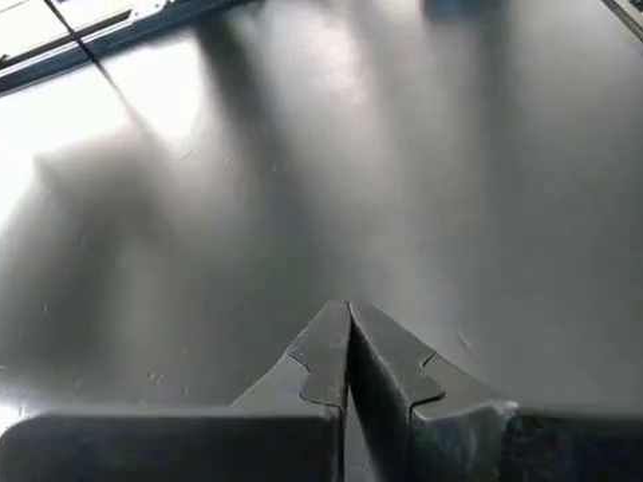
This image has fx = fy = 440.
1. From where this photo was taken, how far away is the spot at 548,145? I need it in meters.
0.25 meters
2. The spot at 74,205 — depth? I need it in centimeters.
37 centimeters
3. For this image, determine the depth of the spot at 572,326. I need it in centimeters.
19 centimeters
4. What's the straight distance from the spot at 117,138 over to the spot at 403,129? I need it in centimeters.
28 centimeters
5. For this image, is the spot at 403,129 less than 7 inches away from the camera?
no
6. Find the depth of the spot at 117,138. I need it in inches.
16 inches
